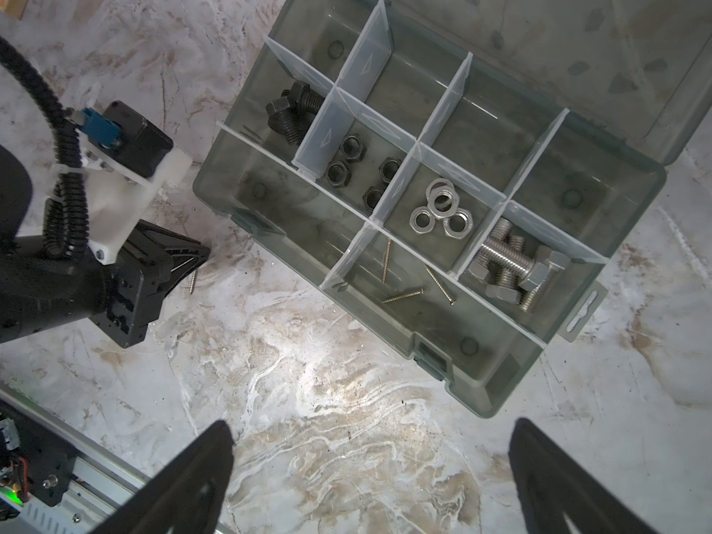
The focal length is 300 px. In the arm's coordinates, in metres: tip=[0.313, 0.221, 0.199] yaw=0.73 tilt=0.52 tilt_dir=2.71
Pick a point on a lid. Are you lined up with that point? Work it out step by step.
Lid: pixel (634, 62)
Where the gripper would land: (414, 326)
Offset right in the image ≈ 0.172 m
Offset up in the image ≈ 0.198 m
Image right, in the arm's axes = (cos(yaw), sin(yaw)) = (cos(0.73), sin(0.73)) = (0.745, 0.667)
Image up, in the arm's axes = (-sin(yaw), cos(yaw)) = (-0.667, 0.745)
Move = offset right × image right + offset up × image up = 0.172 × (0.745, 0.667) + 0.198 × (-0.667, 0.745) = (-0.004, 0.262) m
New position = tip + move = (0.313, 0.221) + (-0.004, 0.262) = (0.309, 0.483) m
Distance to move = √((-0.004)² + 0.262²) = 0.262 m
Lined up (within 0.02 m)? 0.262 ≥ 0.02, so no
